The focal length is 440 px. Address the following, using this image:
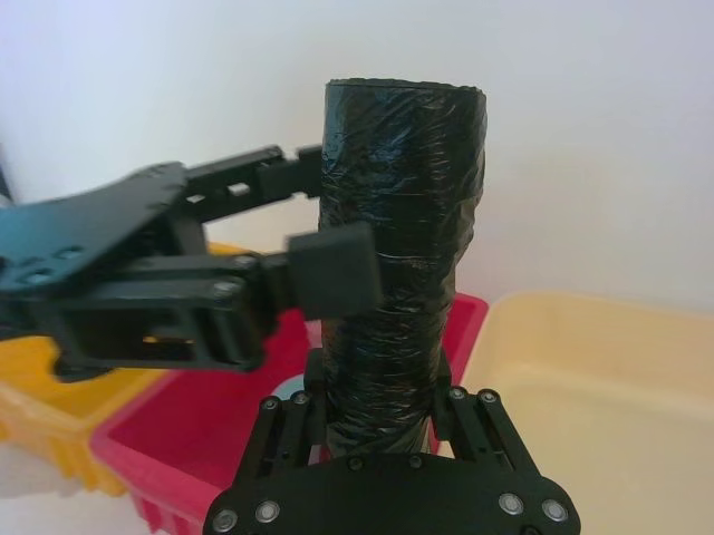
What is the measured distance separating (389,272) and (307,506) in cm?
6.0

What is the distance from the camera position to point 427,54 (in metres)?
0.383

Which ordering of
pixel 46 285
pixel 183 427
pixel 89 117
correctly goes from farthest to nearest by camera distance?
pixel 89 117 > pixel 183 427 > pixel 46 285

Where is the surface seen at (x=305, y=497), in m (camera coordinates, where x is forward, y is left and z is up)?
(0.102, 0.011, -0.054)

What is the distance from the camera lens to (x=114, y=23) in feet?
1.675

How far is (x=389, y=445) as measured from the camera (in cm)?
14.6

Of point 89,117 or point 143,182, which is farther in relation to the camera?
point 89,117

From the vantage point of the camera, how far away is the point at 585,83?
347 millimetres

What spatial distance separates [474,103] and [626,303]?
0.325 meters

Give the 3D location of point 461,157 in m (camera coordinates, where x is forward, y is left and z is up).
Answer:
(0.105, -0.026, 0.026)

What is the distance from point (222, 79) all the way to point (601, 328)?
45.1 cm

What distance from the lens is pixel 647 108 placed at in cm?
33.8

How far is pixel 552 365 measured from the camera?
390mm

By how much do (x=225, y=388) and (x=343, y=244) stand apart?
28.0 centimetres

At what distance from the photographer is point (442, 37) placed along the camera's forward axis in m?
0.371

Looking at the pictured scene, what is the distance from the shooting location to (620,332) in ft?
1.182

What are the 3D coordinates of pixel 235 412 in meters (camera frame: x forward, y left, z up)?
(0.348, 0.094, -0.116)

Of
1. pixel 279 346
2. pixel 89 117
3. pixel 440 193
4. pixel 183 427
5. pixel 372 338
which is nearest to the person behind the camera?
pixel 440 193

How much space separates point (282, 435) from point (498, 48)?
35.1cm

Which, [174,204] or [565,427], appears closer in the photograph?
[174,204]

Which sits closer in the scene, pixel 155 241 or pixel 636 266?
pixel 155 241

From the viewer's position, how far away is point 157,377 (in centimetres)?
28.5

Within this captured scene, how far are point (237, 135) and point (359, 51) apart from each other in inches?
7.24
